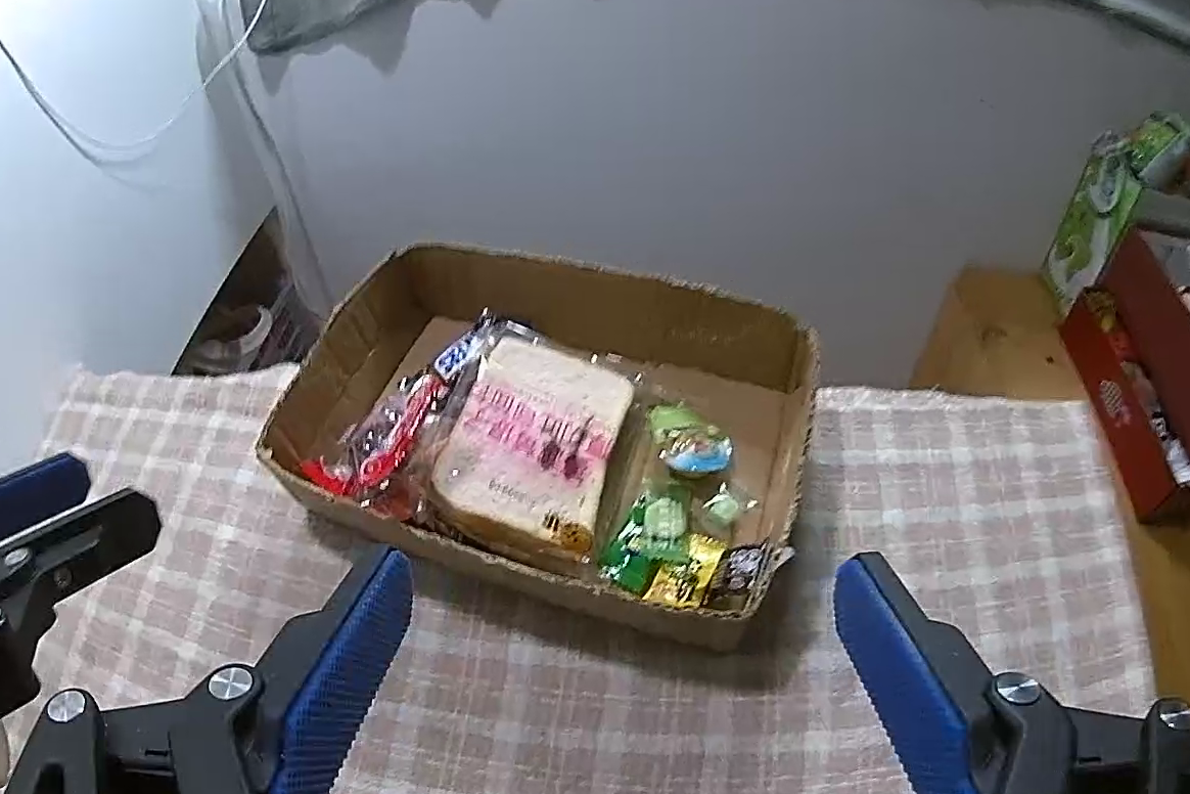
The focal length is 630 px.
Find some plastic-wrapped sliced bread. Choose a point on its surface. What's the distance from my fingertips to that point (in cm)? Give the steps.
Where the fingertips would meet: pixel (622, 562), depth ≈ 12.9 cm
Plastic-wrapped sliced bread: pixel (520, 473), depth ≈ 28.8 cm
Ahead = object depth - fingertip depth = 28.8 - 12.9 = 15.9 cm
Right of the fingertips ≈ -4.6 cm
Down from the fingertips ≈ 0.3 cm
Total distance = √(ahead² + right² + down²) = √(15.9² + (-4.6)² + 0.3²) = 16.6 cm
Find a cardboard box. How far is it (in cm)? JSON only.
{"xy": [1151, 283], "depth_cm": 52.6}
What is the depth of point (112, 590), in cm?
29.1
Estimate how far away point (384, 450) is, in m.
0.247
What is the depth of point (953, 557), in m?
0.292
